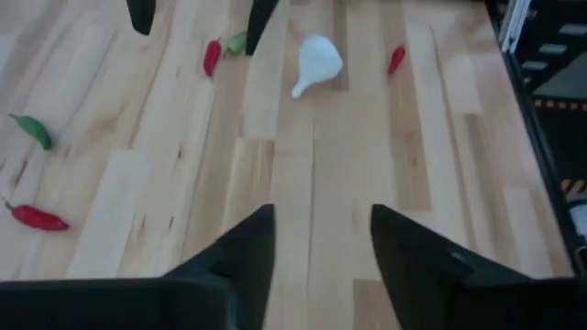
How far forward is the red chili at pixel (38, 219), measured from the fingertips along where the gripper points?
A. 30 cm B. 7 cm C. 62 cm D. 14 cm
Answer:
D
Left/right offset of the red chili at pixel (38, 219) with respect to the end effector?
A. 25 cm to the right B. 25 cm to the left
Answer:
B
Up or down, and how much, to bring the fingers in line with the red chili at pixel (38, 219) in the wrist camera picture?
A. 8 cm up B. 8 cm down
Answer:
B
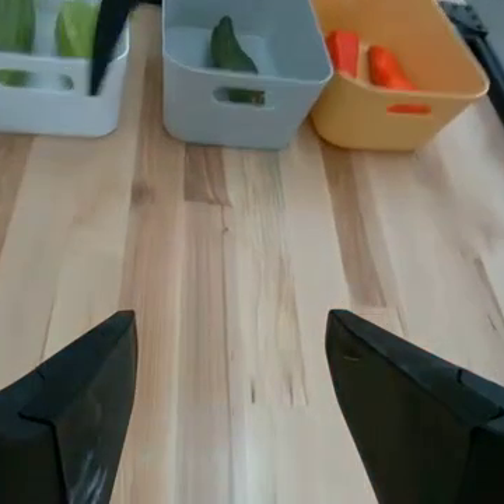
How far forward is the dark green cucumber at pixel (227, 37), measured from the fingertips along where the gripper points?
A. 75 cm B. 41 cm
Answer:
B
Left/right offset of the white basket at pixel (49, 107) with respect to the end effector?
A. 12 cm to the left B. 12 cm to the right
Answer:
A
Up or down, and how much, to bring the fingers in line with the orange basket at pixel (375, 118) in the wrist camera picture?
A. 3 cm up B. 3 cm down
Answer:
A
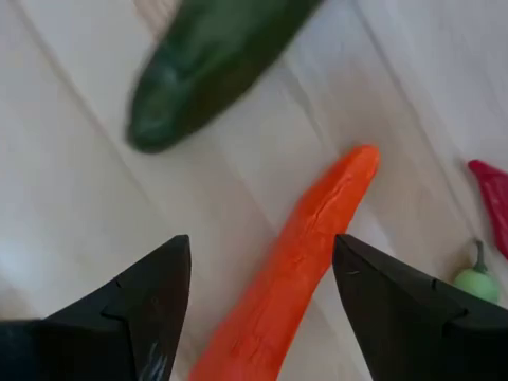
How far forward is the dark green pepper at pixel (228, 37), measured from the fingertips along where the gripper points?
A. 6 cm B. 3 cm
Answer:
B
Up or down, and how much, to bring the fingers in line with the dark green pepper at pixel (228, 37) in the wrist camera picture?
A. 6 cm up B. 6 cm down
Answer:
A
